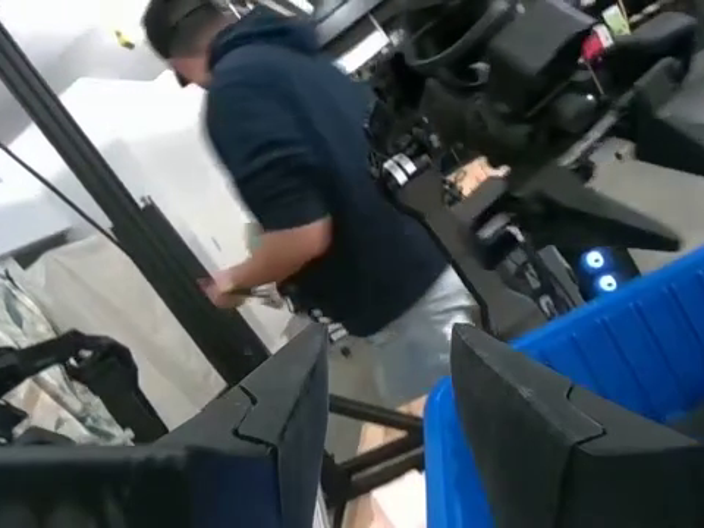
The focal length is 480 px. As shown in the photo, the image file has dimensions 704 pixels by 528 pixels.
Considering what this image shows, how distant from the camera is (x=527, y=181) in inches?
10.48

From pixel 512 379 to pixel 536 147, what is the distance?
9.51 inches

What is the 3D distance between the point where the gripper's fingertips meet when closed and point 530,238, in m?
0.206

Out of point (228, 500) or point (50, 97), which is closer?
point (228, 500)

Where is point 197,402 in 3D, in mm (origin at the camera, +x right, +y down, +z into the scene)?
(-1056, 947, 3281)

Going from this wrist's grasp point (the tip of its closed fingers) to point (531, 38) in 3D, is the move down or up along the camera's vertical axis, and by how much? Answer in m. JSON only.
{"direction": "up", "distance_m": 0.138}

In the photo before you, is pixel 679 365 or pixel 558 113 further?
pixel 679 365

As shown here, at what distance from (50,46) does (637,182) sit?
406.0cm

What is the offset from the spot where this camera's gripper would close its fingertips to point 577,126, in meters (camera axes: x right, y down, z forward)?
(0.120, -0.098, 0.166)

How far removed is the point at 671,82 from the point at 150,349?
11.099 feet

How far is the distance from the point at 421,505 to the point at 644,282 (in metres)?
0.371

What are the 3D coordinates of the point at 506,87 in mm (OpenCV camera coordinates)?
(90, -103, 275)

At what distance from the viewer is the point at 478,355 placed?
0.086m

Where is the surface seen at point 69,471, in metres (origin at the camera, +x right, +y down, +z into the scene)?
(-0.021, 0.016, 0.036)

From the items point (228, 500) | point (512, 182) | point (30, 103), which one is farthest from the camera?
point (30, 103)

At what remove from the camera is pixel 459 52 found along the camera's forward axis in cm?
29.6

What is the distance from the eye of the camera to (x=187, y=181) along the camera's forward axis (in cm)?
379.6

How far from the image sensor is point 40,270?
9.508 feet

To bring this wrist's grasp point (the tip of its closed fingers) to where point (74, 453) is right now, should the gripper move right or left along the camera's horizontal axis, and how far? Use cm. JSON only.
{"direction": "left", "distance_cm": 3.3}

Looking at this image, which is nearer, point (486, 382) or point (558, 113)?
point (486, 382)

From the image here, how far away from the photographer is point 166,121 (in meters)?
3.791

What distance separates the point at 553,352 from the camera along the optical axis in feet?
1.538

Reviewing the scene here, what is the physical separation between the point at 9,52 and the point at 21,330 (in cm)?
231.2

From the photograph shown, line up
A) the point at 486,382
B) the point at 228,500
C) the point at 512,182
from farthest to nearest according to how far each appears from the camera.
1. the point at 512,182
2. the point at 486,382
3. the point at 228,500

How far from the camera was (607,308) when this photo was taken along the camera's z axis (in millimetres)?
456

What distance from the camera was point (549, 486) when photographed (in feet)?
0.210

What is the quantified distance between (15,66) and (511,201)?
2.106 ft
